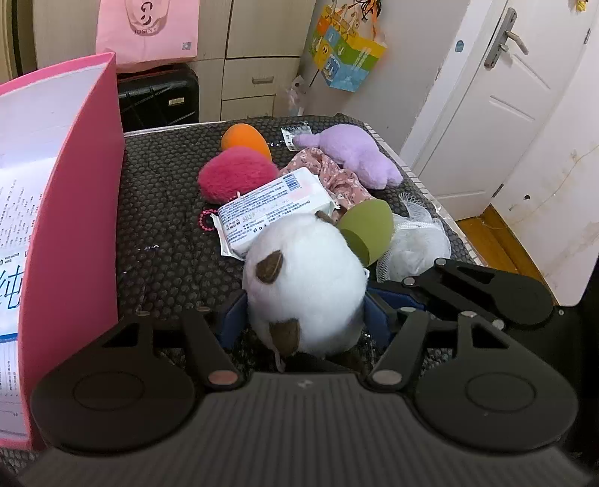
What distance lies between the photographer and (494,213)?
1.391 meters

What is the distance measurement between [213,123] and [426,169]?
2.579 feet

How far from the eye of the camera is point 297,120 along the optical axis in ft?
1.130

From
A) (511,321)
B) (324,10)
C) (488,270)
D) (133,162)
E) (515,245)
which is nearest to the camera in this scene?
(511,321)

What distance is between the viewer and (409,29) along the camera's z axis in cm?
58.4

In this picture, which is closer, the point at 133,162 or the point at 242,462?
the point at 242,462

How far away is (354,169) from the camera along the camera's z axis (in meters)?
0.273

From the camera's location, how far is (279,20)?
853 mm

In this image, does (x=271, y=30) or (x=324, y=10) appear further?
(x=271, y=30)

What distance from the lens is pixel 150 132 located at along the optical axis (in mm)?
288

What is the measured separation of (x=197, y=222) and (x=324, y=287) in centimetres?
13.4

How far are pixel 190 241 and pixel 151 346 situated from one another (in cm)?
14.6

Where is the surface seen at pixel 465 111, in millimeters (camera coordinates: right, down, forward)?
(504, -373, 705)

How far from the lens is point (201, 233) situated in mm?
214

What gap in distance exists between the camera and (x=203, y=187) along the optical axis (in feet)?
0.701

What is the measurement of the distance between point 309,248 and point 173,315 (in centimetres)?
10.6

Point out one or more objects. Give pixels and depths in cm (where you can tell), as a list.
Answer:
- white wipes packet (273, 210)
- pink cardboard box (75, 225): 10.3 cm
- dark mesh tabletop (165, 225)

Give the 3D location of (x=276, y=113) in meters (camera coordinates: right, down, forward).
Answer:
(-0.124, -0.535, 1.189)
